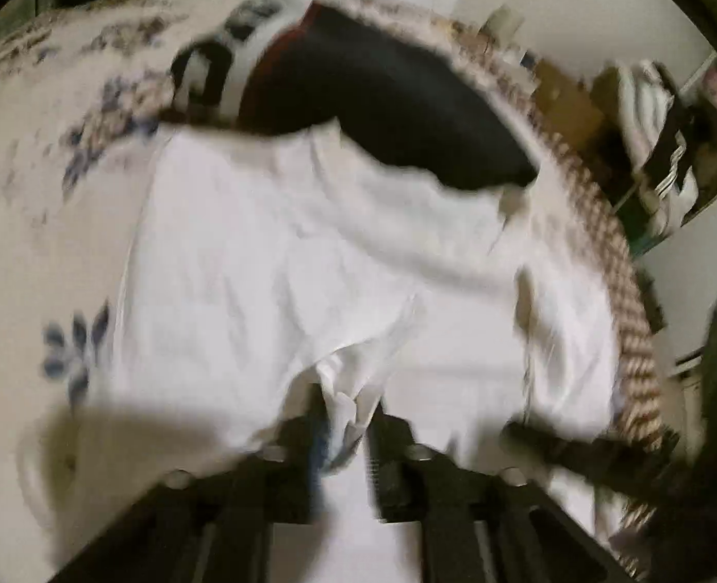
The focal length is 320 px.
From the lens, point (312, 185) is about 20.9 cm away.
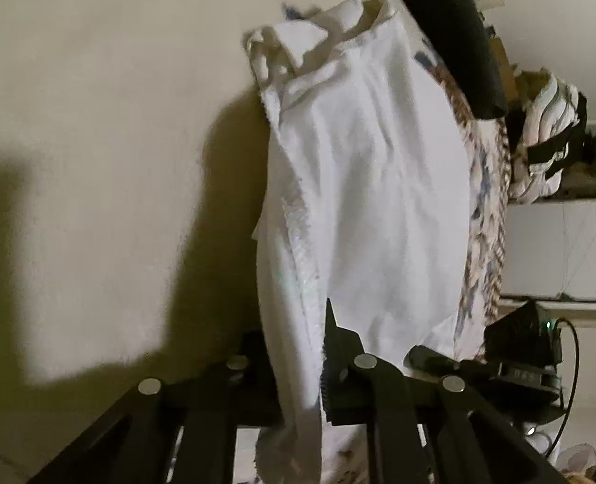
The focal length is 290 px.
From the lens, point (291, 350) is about 7.1 cm away.
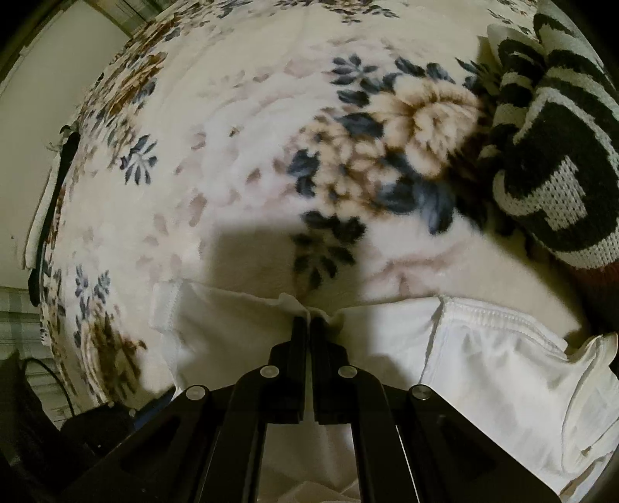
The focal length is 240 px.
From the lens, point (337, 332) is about 11.1 cm away.
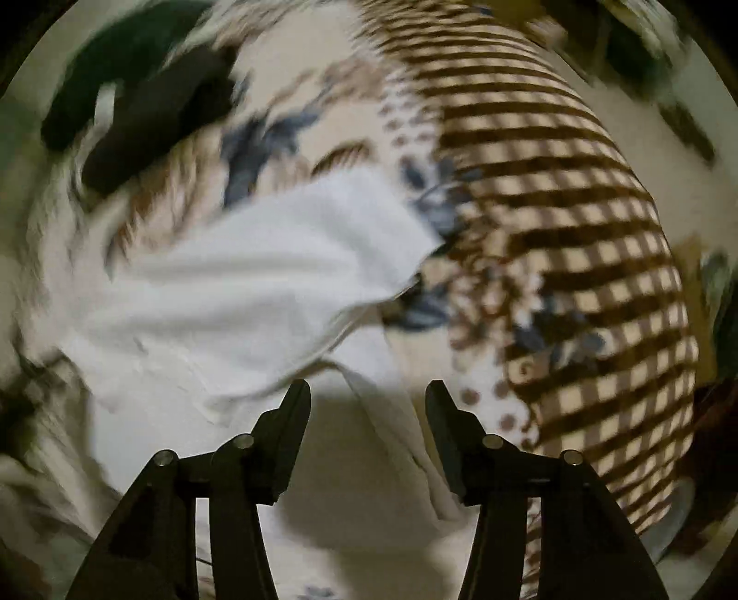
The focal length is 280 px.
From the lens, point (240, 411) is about 14.7 cm away.
